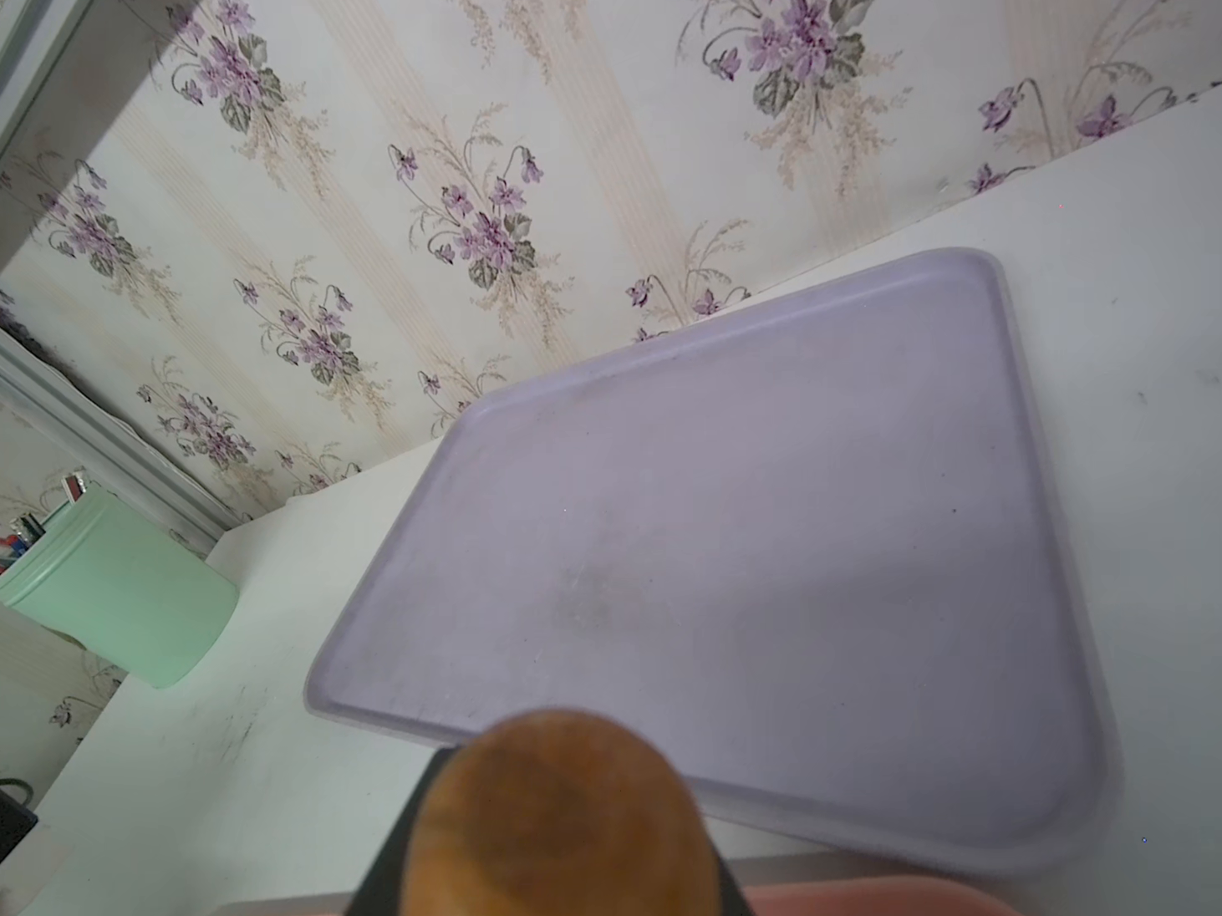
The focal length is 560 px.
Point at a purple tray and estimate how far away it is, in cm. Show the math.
Pixel: (725, 536)
Edge pixels: (340, 720), (1059, 542)
Apparent size = √((1059 − 340)² + (720 − 542)²) = 741 px
True size ≈ 34.4 cm
Distance = focal length × true size / apparent size = 560 × 34.4 / 741 = 26.0 cm
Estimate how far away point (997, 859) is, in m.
0.147
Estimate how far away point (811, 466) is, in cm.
26.4
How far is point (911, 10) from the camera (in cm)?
31.2
